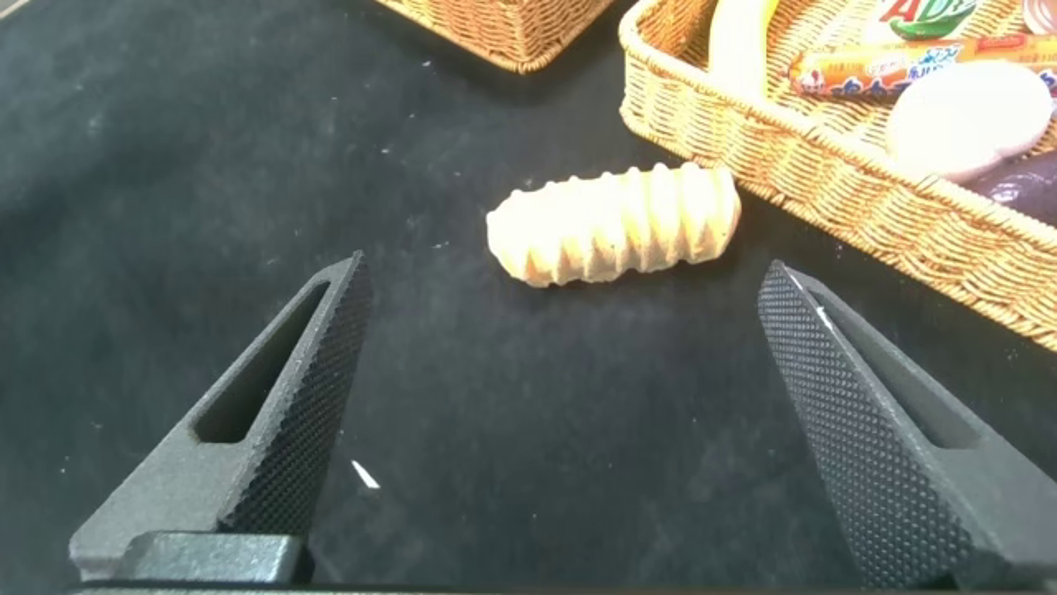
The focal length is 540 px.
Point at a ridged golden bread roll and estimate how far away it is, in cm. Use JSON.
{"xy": [582, 230], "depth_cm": 29.9}
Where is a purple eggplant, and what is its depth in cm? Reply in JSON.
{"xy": [1018, 184], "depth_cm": 25.3}
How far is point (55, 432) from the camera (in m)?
0.346
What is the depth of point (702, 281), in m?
0.308
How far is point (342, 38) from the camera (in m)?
0.471
